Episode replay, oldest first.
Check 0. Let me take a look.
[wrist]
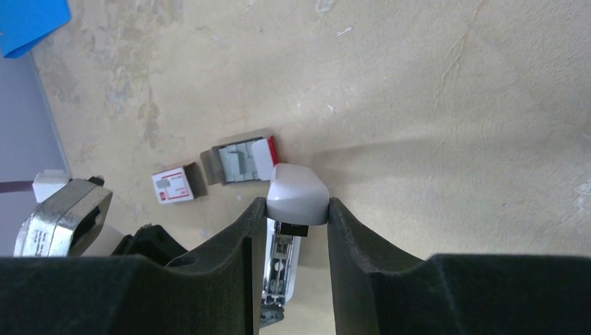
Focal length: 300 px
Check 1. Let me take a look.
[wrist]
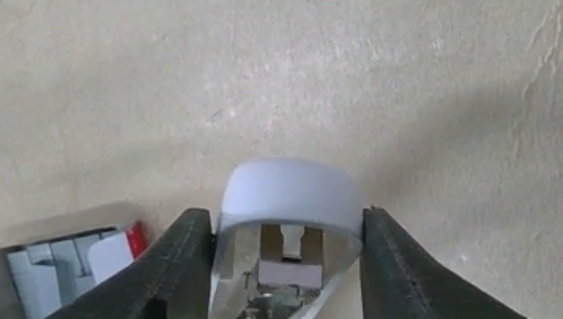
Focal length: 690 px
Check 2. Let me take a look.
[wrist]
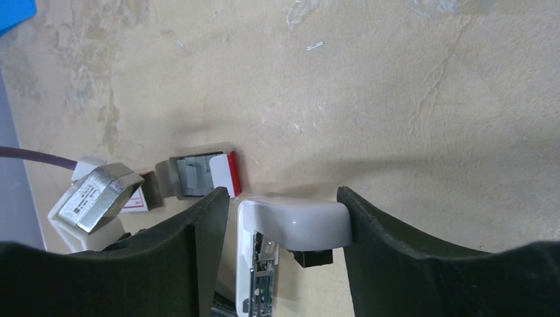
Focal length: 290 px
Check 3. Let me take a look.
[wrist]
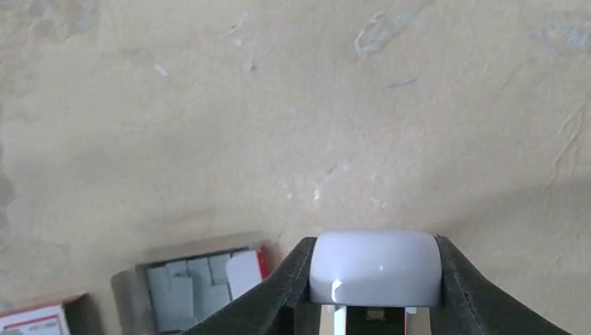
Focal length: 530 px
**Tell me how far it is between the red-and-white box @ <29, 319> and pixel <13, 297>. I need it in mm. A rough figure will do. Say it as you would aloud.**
thirty-six millimetres

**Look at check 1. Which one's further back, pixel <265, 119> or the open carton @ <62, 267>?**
the open carton @ <62, 267>

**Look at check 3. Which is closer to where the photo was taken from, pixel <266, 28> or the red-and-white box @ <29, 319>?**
pixel <266, 28>

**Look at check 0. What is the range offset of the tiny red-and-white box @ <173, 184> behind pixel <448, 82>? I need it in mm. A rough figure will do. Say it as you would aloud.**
one hundred fifty-six millimetres

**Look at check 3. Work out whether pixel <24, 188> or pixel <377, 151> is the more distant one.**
pixel <24, 188>

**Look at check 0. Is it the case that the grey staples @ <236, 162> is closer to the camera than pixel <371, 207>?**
nope

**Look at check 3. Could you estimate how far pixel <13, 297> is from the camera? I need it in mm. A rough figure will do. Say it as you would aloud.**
three hundred thirty-three millimetres

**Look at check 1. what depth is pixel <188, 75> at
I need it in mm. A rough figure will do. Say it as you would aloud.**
two hundred twenty-seven millimetres

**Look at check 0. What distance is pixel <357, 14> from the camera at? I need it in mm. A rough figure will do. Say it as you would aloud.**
one hundred ninety-nine millimetres

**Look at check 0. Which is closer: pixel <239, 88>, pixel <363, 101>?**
pixel <363, 101>

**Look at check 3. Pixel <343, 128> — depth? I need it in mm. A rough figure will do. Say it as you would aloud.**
two hundred thirty-nine millimetres

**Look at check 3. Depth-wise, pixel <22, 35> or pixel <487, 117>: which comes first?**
pixel <487, 117>

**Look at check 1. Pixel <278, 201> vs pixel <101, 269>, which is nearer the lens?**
pixel <278, 201>

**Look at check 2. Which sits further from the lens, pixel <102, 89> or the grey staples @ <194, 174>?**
pixel <102, 89>

